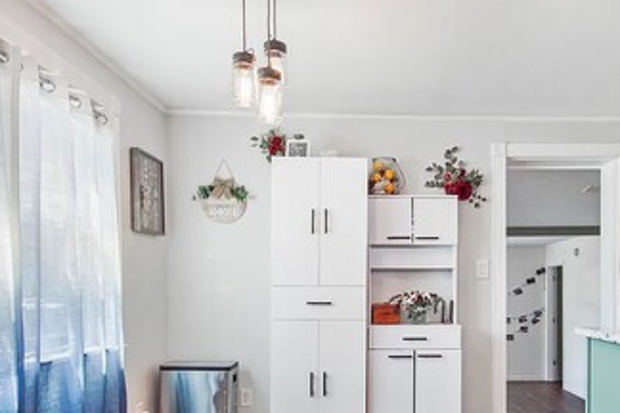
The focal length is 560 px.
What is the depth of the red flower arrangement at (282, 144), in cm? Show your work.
Edge pixels: (252, 146), (306, 140)
Actual size ~ 39.2 cm
Apparent size = sqrt((306 - 252)**2 + (146 - 140)**2) = 54 px
Distance from the camera = focal length * actual size / apparent size = 560 * 39.2 / 54 = 406.5 cm
